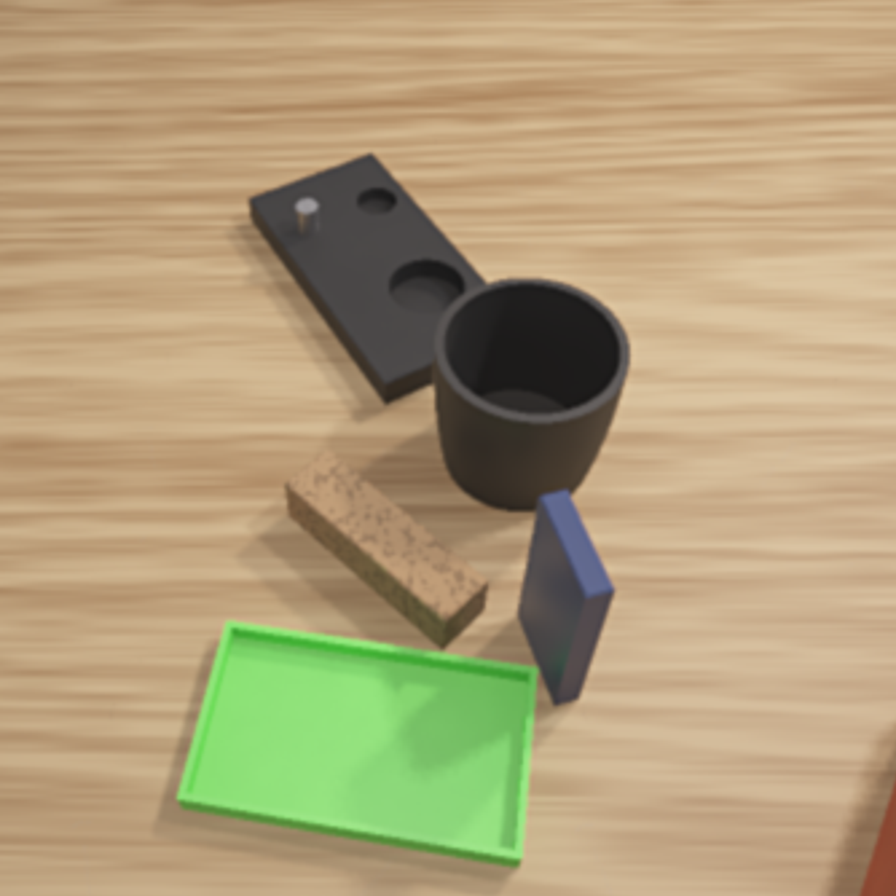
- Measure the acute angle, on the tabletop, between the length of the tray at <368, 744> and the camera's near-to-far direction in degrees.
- 86°
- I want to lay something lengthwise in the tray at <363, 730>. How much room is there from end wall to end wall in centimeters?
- 11.2 cm
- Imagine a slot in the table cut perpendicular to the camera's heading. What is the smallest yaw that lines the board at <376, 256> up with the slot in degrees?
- 59°
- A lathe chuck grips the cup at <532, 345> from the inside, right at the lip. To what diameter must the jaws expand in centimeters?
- 6.7 cm
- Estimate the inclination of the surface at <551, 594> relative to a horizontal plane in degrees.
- 90°
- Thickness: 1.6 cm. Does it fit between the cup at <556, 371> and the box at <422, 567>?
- yes
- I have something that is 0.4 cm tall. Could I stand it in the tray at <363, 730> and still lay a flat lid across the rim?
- yes
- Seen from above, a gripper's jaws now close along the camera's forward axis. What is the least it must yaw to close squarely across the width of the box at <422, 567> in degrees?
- 42°
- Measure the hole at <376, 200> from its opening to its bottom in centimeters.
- 0.8 cm
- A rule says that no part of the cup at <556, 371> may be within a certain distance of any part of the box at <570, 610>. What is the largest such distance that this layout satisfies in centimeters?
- 3.9 cm
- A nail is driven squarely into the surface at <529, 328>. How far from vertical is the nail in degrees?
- 87°
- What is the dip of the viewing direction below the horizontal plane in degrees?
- 53°
